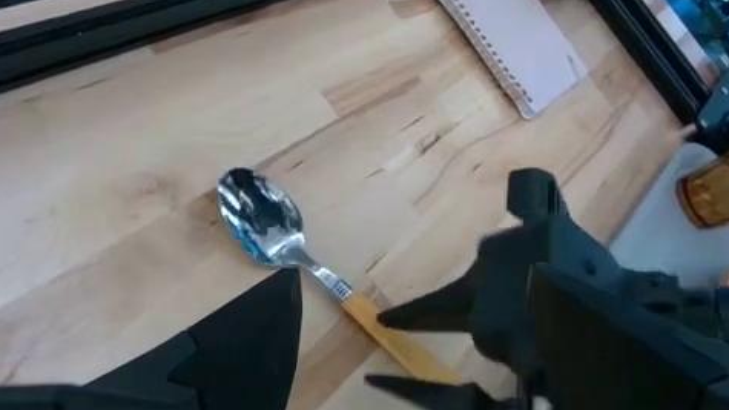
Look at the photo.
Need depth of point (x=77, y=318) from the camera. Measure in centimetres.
23.5
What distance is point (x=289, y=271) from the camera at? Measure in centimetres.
10.9
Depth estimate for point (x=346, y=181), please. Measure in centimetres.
33.4
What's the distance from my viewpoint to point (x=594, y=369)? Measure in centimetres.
8.0
